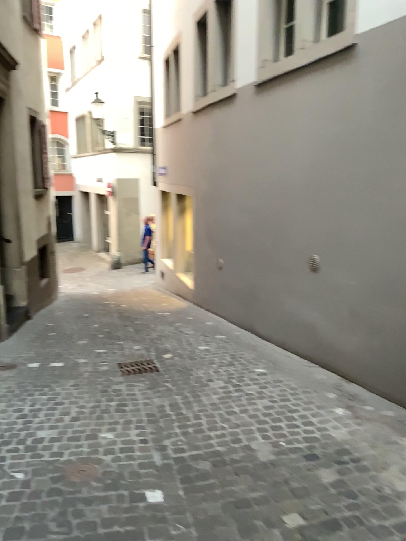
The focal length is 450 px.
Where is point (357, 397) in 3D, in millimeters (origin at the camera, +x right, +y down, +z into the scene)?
(1197, 1024, 3492)

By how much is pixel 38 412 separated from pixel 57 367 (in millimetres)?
1071

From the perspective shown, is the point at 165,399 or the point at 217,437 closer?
the point at 217,437

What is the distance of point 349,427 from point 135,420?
1458mm

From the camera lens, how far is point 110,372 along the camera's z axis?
429 centimetres

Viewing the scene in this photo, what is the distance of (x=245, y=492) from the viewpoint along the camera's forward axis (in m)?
2.32

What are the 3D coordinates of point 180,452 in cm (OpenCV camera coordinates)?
(-14, 114, 275)

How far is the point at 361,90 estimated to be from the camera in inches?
137

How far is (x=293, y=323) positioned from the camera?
15.4 feet

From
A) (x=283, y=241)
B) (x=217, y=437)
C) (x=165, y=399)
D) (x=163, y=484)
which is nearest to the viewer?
(x=163, y=484)

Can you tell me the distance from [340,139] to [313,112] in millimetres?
517

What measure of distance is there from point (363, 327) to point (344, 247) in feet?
2.24

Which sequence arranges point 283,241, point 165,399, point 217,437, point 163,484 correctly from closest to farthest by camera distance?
point 163,484
point 217,437
point 165,399
point 283,241

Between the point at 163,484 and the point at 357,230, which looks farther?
the point at 357,230

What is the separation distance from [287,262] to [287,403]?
174 cm

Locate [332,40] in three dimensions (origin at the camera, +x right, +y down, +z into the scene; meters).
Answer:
(1.08, -1.87, 3.78)

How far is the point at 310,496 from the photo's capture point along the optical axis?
2.26 meters

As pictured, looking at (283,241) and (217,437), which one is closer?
(217,437)

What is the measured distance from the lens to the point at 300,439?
9.34 ft

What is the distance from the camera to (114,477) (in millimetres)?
2467

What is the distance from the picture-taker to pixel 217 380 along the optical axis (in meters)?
3.99

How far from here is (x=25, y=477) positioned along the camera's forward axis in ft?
8.04

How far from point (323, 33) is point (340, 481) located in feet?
11.6
